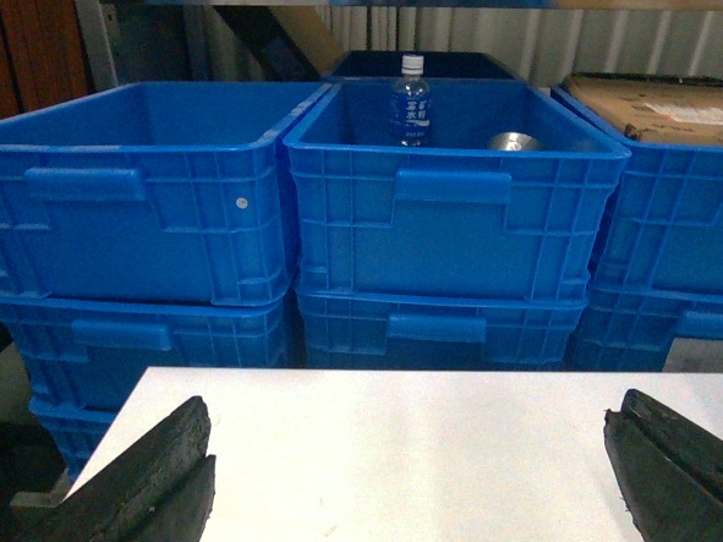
The depth at the spot at pixel (193,267) is 0.476 meters.
Measured from the camera, the spot at pixel (393,316) is 0.515 meters away.
From the spot at pixel (193,267) to the spot at pixel (453,219) it is 0.251 meters.
The real-world distance between the spot at pixel (198,312) and the spot at pixel (393,316) is approximately 0.195 meters.
The spot at pixel (329,428) appears at a camera distance of 0.425 meters.
Seen from the camera, the spot at pixel (453,219) lies at a depth of 0.471 meters.
